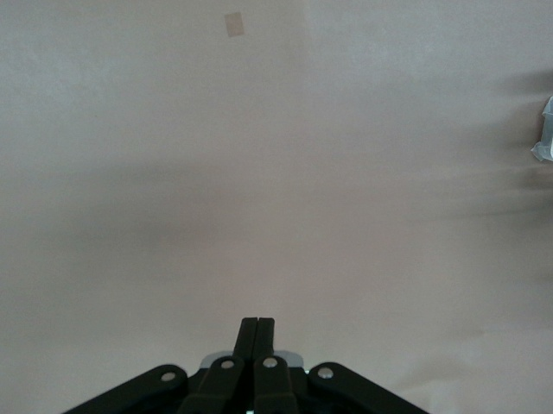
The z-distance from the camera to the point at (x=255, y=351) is thirteen centimetres.
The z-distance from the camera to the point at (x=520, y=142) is fifty-five centimetres.
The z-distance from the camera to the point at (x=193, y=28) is forty-eight centimetres.
